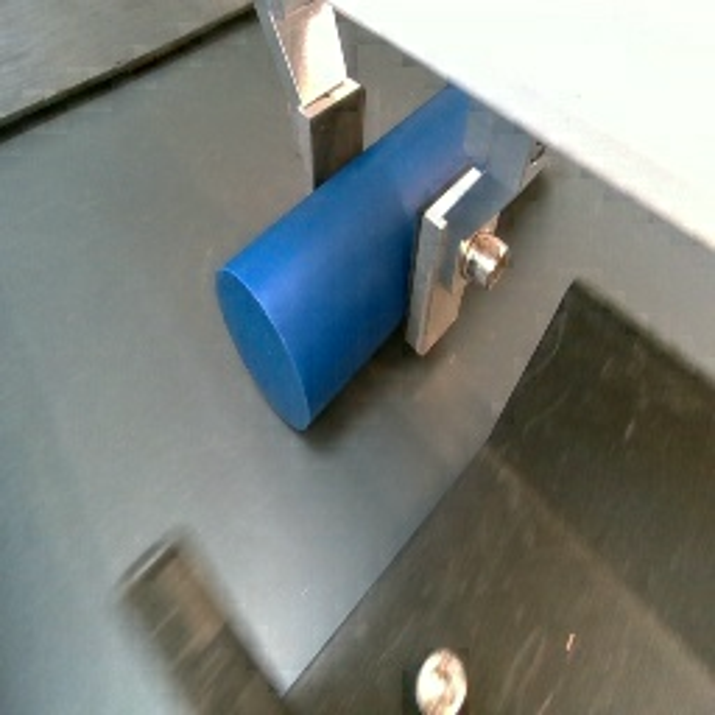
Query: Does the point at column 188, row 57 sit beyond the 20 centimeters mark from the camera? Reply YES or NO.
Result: YES
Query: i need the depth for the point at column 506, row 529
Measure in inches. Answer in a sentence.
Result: The range from the camera to the point at column 506, row 529 is 4.3 inches.
